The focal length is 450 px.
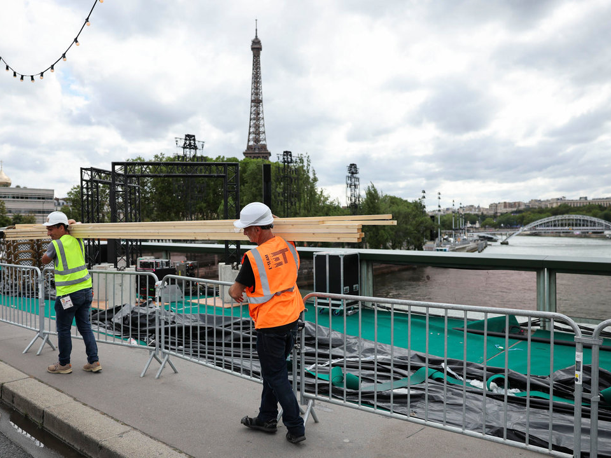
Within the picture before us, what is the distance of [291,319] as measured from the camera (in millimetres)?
3590

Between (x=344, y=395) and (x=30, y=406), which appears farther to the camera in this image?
(x=30, y=406)

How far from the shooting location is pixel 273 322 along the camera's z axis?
11.6ft

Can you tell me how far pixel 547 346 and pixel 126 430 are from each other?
732 cm

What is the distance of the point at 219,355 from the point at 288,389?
9.33ft

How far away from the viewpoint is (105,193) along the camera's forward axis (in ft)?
165

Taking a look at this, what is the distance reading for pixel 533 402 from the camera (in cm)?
447

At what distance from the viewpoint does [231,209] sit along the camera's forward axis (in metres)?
53.0

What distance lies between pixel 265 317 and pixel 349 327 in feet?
21.4

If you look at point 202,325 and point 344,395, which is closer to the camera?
point 344,395

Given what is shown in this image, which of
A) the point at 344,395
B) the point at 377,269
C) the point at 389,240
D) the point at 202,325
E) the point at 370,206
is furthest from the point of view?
the point at 389,240

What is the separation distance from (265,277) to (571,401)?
4.05 m

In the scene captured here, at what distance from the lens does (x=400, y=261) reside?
452 inches

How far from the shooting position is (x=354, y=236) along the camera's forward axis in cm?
375

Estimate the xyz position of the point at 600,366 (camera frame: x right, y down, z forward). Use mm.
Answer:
(4565, 2133, 6824)

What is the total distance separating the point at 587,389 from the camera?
5221 mm

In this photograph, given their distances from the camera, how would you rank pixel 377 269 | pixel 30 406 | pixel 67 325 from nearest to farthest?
1. pixel 30 406
2. pixel 67 325
3. pixel 377 269

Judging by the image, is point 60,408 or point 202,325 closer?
point 60,408

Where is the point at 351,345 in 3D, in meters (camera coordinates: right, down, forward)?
(0.73, 1.82, 7.06)

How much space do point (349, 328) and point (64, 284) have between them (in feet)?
19.3

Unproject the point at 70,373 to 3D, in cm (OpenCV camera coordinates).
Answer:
(-286, 176, 560)

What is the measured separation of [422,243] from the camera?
214 ft

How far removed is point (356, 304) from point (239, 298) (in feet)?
28.2
